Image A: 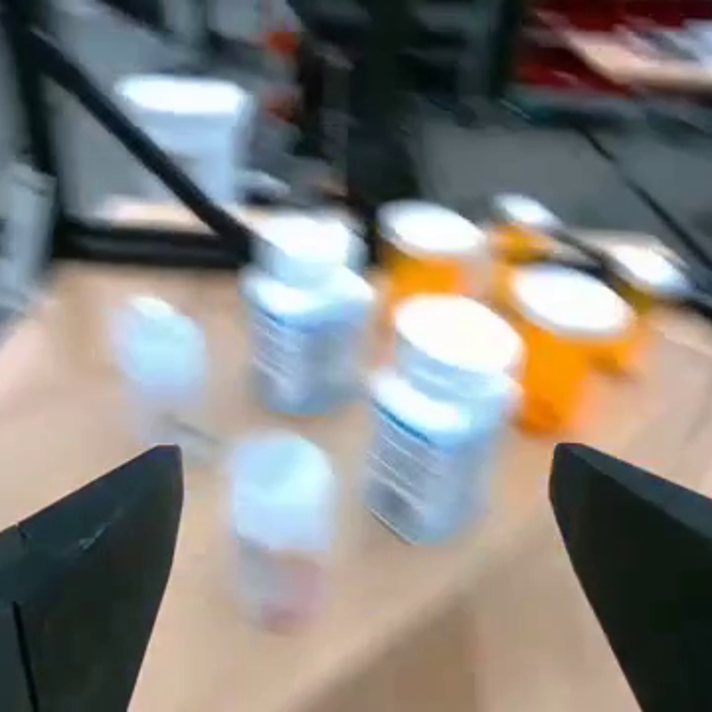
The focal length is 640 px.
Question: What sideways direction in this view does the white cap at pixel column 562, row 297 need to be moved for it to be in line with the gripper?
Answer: left

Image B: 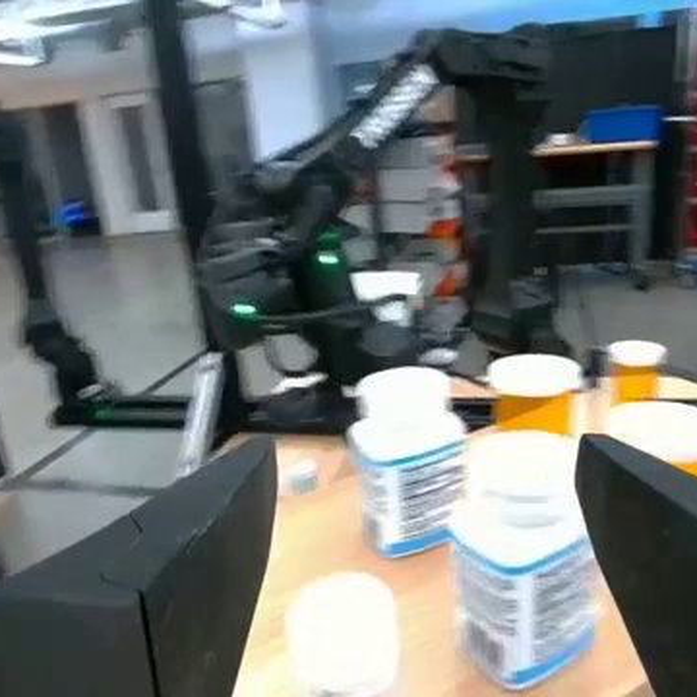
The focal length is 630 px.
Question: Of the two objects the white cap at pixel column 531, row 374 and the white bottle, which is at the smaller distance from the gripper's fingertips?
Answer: the white bottle

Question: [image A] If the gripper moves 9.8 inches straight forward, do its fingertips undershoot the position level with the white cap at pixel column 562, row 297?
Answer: no

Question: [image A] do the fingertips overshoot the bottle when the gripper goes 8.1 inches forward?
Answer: yes

